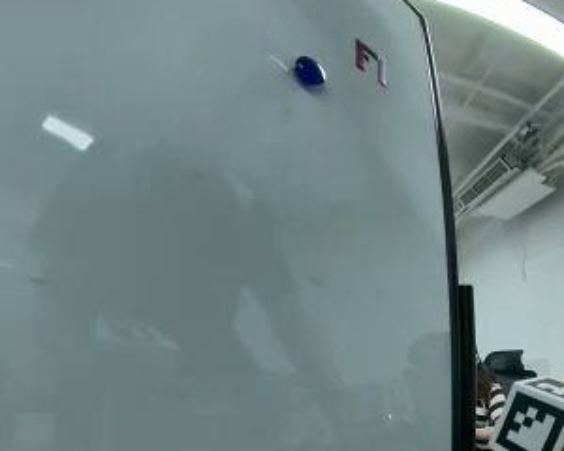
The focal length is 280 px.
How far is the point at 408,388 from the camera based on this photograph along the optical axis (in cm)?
20.7

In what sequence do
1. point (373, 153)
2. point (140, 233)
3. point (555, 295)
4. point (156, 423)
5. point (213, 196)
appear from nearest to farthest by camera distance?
point (156, 423)
point (140, 233)
point (213, 196)
point (373, 153)
point (555, 295)

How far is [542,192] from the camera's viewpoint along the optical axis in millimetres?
2301

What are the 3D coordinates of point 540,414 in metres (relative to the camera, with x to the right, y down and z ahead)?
(0.190, 0.130, 0.121)

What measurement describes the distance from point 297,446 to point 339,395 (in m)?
0.05

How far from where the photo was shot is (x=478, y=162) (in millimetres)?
2816

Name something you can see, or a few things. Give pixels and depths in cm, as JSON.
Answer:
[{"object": "whiteboard", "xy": [134, 252], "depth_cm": 15.1}]

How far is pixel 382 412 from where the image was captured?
18.3 centimetres

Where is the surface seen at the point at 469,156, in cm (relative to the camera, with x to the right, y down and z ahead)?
(197.1, -89.2, 281.4)

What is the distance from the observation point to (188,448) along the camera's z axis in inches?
4.81

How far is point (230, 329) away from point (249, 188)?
3.56 inches

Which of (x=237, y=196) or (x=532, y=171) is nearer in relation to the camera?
(x=237, y=196)

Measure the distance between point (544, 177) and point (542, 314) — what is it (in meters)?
1.47

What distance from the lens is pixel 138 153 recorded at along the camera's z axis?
170mm

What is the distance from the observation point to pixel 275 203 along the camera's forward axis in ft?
0.67

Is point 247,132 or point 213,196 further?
point 247,132

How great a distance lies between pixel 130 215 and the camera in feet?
0.51

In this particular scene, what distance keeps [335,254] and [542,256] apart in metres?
3.43
